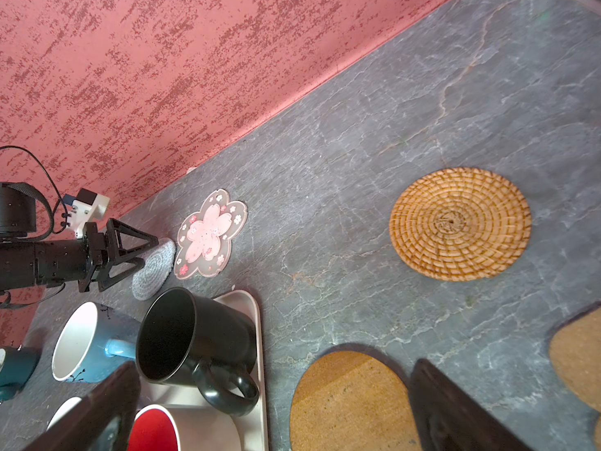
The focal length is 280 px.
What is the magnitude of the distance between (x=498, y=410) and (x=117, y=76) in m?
0.593

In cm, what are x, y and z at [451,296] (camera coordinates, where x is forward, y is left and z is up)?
(24.7, -12.4, -5.5)

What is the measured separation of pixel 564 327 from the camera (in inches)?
8.08

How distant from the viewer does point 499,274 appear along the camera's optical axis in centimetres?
23.9

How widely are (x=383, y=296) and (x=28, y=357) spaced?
712 millimetres

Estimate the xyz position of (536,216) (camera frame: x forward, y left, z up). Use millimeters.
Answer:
(245, -188, 7)

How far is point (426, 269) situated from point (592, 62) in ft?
0.754

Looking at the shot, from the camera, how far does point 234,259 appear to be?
38.4 cm

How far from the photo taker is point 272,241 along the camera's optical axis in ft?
1.201

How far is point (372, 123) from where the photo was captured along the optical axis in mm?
373

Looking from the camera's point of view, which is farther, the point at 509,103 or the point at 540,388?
the point at 509,103

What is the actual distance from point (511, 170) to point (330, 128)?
8.62 inches

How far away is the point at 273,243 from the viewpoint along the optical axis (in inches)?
14.30

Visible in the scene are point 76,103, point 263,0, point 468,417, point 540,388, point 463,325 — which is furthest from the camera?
point 76,103

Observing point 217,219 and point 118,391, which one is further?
point 217,219

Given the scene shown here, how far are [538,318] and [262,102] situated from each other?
0.461 metres

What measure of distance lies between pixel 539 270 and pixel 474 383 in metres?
0.093

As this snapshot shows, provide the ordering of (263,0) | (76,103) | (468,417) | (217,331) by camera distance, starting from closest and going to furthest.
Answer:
1. (468,417)
2. (217,331)
3. (263,0)
4. (76,103)

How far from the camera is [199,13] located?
1.240 feet

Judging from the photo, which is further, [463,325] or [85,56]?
[85,56]

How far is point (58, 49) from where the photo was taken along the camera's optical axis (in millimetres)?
373

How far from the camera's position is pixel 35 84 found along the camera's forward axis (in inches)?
15.83

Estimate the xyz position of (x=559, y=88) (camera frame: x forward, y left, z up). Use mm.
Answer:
(282, -236, 118)
